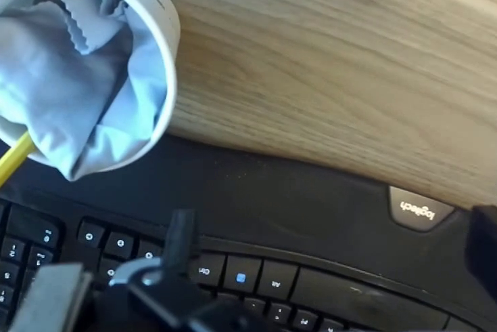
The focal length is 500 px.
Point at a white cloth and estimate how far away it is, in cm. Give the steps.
Pixel: (61, 68)
Edge pixels: (3, 14), (150, 135)
Size in the image = √((150 − 3)² + (135 − 14)²) = 190 px
True size ≈ 8.0 cm
Depth = focal length × true size / size in the image = 500 × 8.0 / 190 = 21.1 cm
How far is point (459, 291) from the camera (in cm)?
33.3
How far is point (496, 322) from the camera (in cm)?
34.1
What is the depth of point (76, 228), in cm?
33.2
